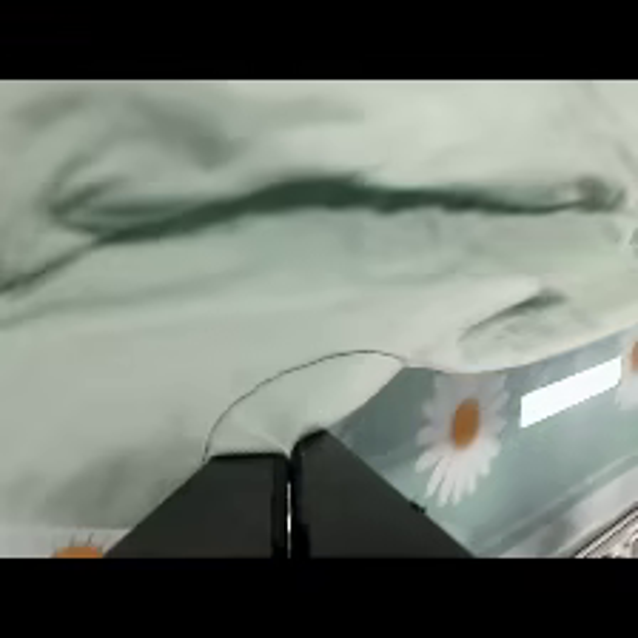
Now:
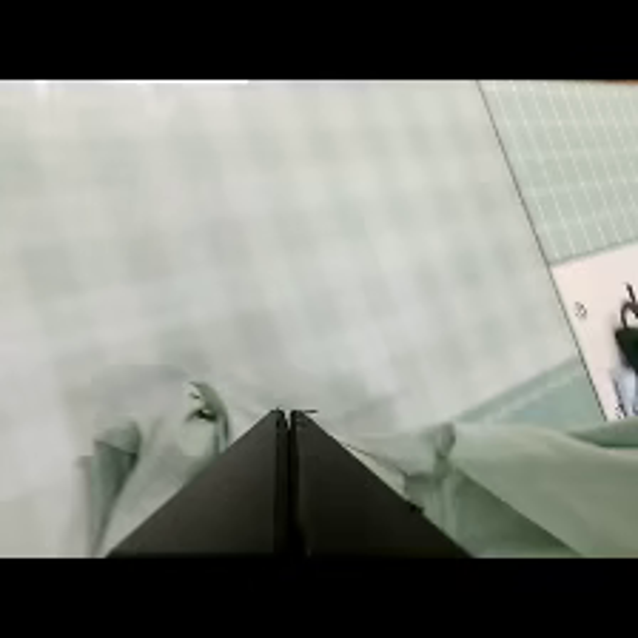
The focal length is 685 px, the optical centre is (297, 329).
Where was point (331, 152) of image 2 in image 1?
out of view
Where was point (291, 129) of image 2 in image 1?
out of view
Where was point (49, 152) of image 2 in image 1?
out of view
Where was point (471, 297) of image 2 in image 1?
out of view
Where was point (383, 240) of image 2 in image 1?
out of view
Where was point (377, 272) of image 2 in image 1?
out of view
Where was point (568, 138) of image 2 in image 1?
out of view
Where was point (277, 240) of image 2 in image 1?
out of view
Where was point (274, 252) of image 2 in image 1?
out of view
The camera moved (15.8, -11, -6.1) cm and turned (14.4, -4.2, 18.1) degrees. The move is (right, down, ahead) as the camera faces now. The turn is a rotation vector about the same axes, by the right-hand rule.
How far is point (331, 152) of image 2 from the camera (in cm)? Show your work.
Match in image 1: out of view, so can't triangulate
Estimated depth ≈ 66.5 cm
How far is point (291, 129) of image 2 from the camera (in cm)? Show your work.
Match in image 1: out of view, so can't triangulate
Estimated depth ≈ 63.9 cm
